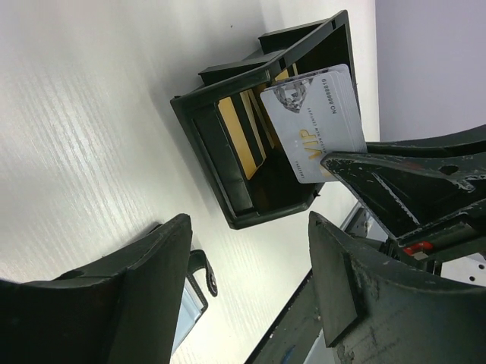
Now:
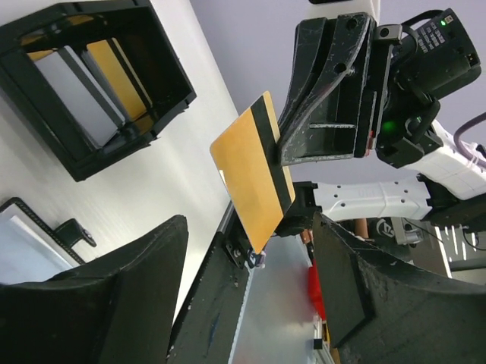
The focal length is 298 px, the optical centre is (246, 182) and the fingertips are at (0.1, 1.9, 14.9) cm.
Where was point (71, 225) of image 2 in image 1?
[199, 256]
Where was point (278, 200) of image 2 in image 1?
out of view
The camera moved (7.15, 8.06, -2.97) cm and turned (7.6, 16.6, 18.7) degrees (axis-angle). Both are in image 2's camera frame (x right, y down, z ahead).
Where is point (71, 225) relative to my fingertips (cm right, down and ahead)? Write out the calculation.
Match in image 1: (199, 256)
Lens distortion: small
With the camera's turn undone = (199, 256) rotated by (-7.6, -16.6, -18.7) degrees = (138, 335)
Disparity in y = 335 - 225 = 110 px
Pixels from centre = 335 - 182 = 153 px
Depth = (focal length * move down - pixels from centre * move ahead) / disparity = (298 * 8.06 - 153 * (-2.97)) / 110 = (2401.88 - (-454.41)) / 110 = 2856.29 / 110 = 26.0 cm
Right of the camera: about -15.5 cm
Down from the camera: about 3.8 cm
Offset = (right, down, depth) - fingertips = (-15.5, 3.8, 26.0) - (0.1, 1.9, 14.9) = (-15.6, 1.9, 11.1) cm
Between the fingers? no
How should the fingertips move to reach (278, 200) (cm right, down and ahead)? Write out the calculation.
Match in image 1: out of view, so can't triangulate
Depth: about 18.6 cm
Right of the camera = (x - centre x) * depth / focal length = (278 - 246) * 18.6 / 298 = 2.0 cm
Down from the camera = (y - centre y) * depth / focal length = (200 - 182) * 18.6 / 298 = 1.1 cm
Offset = (right, down, depth) - fingertips = (2.0, 1.1, 18.6) - (0.1, 1.9, 14.9) = (1.9, -0.8, 3.7) cm
Between the fingers? no
